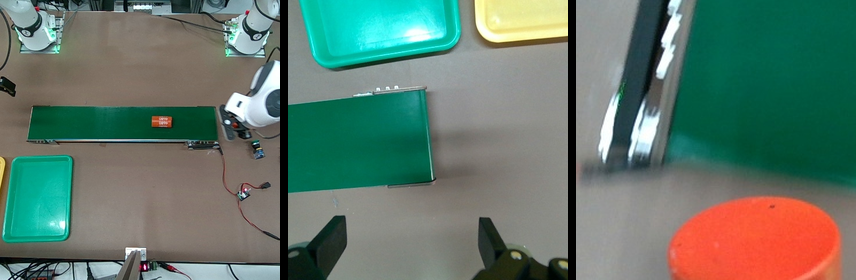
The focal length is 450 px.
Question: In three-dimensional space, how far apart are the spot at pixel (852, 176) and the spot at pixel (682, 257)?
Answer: 12.0 centimeters

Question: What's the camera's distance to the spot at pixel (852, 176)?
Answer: 21.5 centimeters

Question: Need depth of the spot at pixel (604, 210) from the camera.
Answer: 28.2 centimeters

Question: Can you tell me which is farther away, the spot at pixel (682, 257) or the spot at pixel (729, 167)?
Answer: the spot at pixel (729, 167)

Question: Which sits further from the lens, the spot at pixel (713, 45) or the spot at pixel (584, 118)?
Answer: the spot at pixel (584, 118)

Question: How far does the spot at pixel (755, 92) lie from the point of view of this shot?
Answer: 20.5 centimeters

